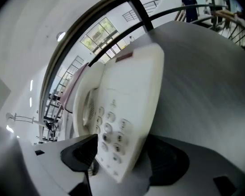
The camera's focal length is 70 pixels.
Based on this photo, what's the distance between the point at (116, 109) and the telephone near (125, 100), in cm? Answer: The direct distance between the point at (116, 109) and the telephone near (125, 100) works out to 1.8 centimeters.
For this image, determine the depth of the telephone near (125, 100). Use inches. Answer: In camera coordinates, the telephone near (125, 100) has a depth of 3.2 inches.
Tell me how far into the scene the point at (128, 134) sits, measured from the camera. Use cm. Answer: The range from the camera to the point at (128, 134) is 7.2 centimeters.
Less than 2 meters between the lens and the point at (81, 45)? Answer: Nope
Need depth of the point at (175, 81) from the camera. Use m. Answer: The point at (175, 81) sits 0.116 meters from the camera.
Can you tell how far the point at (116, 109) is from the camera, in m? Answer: The estimated depth of the point at (116, 109) from the camera is 0.086 meters.
